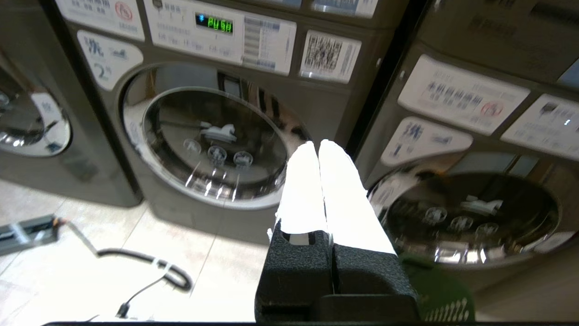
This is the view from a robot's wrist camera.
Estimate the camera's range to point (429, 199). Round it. 31 in
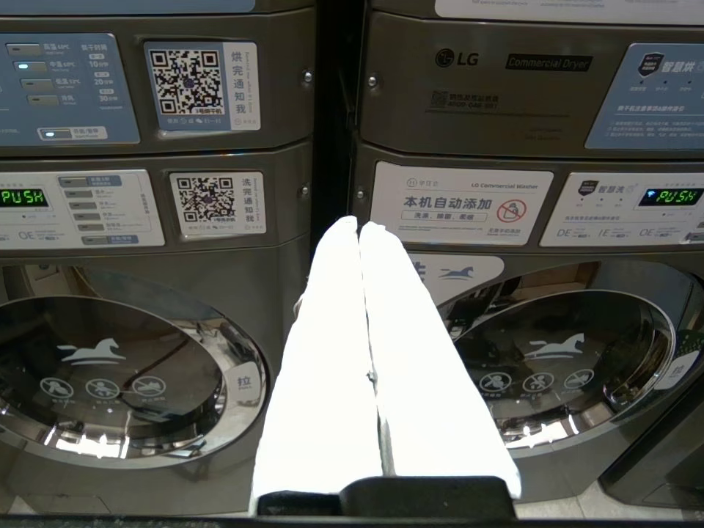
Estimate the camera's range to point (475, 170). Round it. 21 in
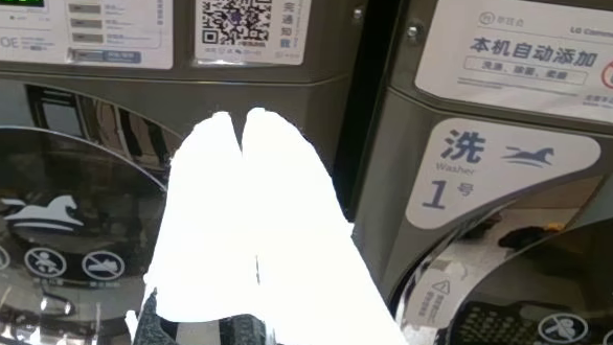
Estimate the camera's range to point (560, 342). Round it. 35 in
